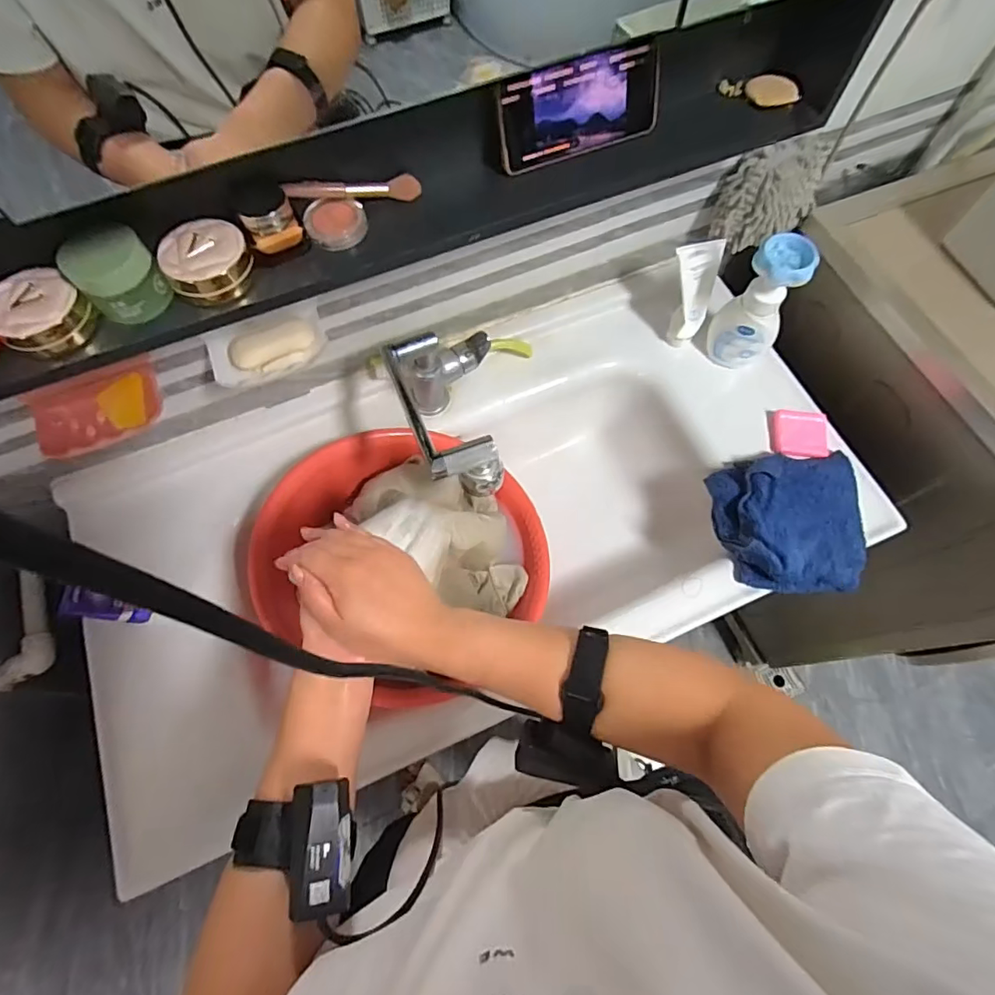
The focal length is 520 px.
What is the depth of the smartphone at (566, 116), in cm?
50.2
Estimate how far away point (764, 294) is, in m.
0.690
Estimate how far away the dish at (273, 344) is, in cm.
61.1
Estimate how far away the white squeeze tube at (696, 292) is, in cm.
74.8
